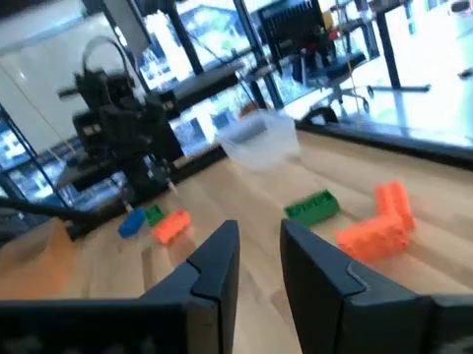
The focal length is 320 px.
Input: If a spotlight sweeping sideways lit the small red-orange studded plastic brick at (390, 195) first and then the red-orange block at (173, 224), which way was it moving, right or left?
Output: Left
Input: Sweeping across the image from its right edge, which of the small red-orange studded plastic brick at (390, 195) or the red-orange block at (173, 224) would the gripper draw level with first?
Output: The small red-orange studded plastic brick
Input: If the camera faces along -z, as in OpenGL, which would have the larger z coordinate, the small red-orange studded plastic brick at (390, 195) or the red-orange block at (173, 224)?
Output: The small red-orange studded plastic brick
